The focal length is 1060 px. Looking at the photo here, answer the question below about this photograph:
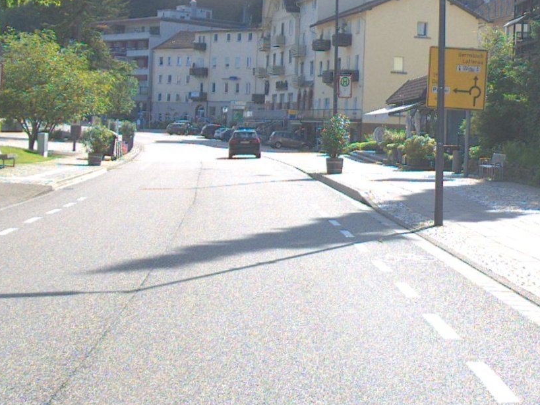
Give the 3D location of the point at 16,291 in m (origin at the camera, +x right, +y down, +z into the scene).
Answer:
(-2.44, 0.81, 10.76)

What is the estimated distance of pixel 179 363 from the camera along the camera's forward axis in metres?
7.32

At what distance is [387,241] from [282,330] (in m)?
7.21

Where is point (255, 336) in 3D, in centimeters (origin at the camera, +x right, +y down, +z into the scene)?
(-10, 97, 828)

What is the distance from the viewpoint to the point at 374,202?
23.1 m

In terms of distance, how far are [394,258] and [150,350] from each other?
6025 mm

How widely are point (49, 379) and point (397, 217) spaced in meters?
13.4

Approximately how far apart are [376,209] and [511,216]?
334cm

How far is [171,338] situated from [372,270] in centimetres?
443

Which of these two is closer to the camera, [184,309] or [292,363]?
[292,363]

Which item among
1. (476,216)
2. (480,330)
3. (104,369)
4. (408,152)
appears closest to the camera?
(104,369)

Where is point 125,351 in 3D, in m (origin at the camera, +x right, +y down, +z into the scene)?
(-1.01, 1.00, 7.78)

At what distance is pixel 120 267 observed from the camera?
41.3 feet

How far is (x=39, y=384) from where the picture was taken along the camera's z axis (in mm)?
6790

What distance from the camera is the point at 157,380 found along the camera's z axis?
6.85 meters

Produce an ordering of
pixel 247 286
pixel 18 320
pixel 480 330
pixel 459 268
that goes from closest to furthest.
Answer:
pixel 480 330 → pixel 18 320 → pixel 247 286 → pixel 459 268

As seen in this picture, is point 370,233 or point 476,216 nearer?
point 370,233

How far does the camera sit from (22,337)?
8.28 m

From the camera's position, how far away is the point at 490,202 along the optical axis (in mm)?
22959

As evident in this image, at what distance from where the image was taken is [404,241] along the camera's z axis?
15254 mm

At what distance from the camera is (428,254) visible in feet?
44.9

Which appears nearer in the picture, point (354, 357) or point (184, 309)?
point (354, 357)

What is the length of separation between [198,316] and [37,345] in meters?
1.57
